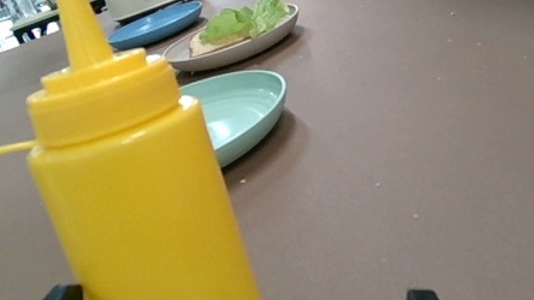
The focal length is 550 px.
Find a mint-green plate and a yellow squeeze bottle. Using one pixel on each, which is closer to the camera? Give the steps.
Mint-green plate: at (244, 99), depth ≈ 52.2 cm
Yellow squeeze bottle: at (121, 162), depth ≈ 12.1 cm
Depths: 12.1 < 52.2
Answer: yellow squeeze bottle
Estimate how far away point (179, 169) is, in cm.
12.8
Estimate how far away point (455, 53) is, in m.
0.49
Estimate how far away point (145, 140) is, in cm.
12.3
